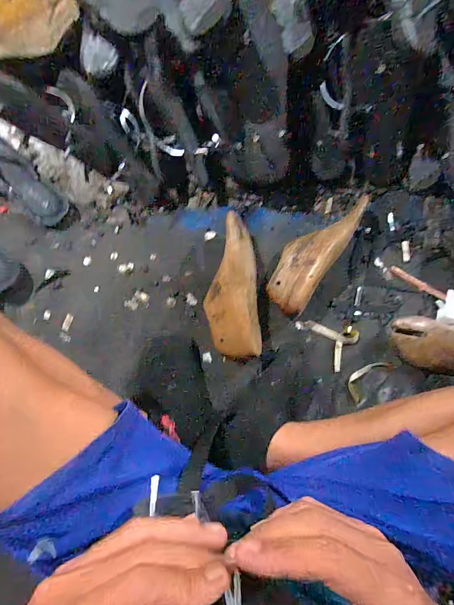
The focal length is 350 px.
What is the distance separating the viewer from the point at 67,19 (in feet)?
1.730

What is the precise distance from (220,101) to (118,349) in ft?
1.427

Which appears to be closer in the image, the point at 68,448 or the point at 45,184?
the point at 68,448

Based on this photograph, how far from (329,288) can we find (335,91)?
321 mm

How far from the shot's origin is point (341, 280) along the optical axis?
0.604 m

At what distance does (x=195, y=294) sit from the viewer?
23.38 inches

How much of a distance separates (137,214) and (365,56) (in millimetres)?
438

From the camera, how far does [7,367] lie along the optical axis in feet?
1.137

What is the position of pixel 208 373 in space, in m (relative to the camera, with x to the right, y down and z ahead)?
(-0.031, 0.120, 0.582)

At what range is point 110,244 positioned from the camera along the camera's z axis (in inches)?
23.16

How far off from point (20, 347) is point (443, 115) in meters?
0.683

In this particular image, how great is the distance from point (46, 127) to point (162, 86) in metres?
0.216

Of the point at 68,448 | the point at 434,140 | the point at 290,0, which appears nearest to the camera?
the point at 68,448

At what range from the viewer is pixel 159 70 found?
0.527 m

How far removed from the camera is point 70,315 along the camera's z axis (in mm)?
570

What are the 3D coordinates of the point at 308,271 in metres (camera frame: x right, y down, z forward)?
(0.131, -0.050, 0.555)

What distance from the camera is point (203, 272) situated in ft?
1.964

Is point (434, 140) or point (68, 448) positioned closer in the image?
point (68, 448)

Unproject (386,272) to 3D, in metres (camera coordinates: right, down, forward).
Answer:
(0.281, -0.053, 0.611)

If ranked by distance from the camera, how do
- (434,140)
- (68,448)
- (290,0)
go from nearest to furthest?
(68,448), (290,0), (434,140)

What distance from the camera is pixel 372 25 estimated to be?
0.511 m

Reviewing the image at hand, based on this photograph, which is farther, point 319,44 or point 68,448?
point 319,44

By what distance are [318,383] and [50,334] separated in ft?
1.476
